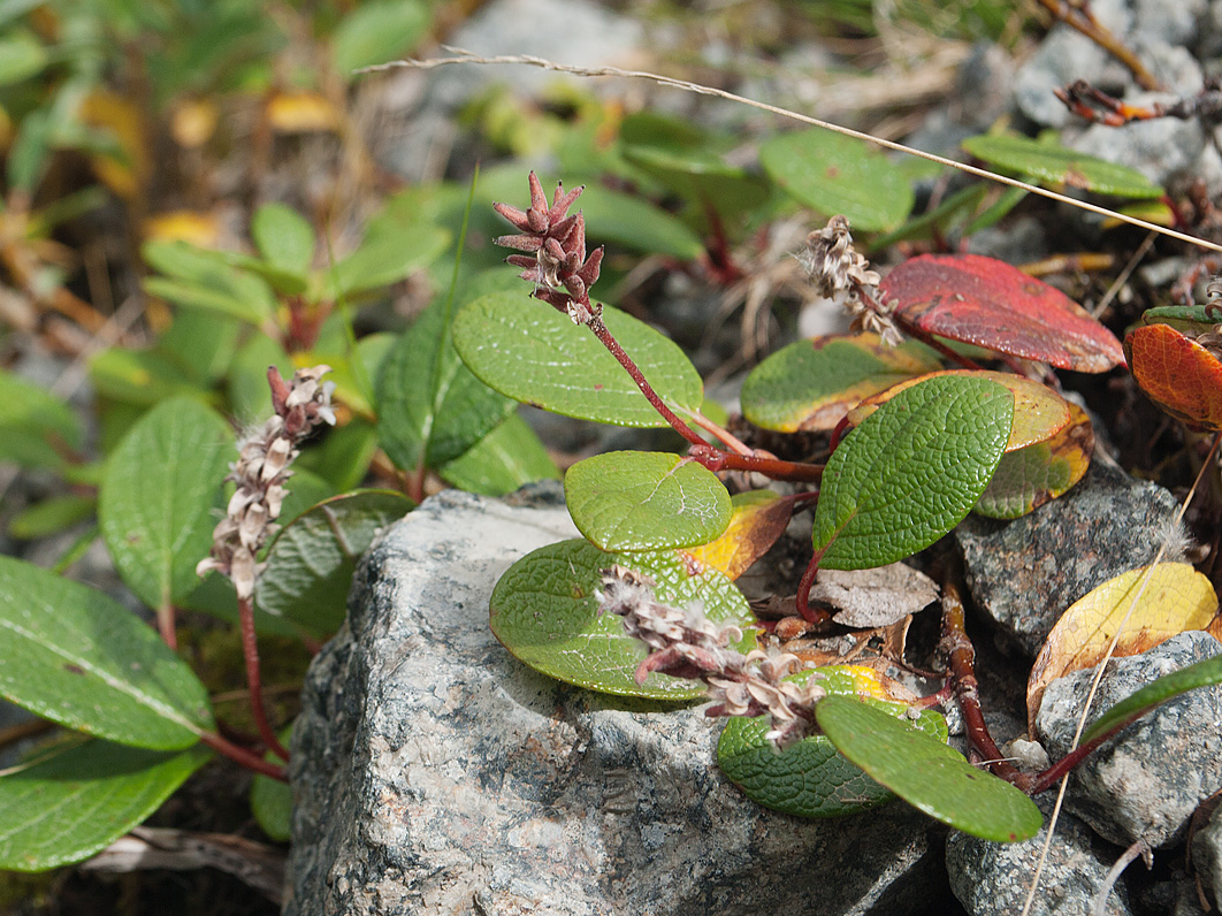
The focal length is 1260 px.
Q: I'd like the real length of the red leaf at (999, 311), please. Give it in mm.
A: 25 mm.
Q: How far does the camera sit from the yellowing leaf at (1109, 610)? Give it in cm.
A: 12.1 cm.
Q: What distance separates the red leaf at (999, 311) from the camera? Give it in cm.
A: 13.1 cm.
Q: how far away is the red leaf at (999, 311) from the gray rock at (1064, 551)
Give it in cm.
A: 2.6 cm.
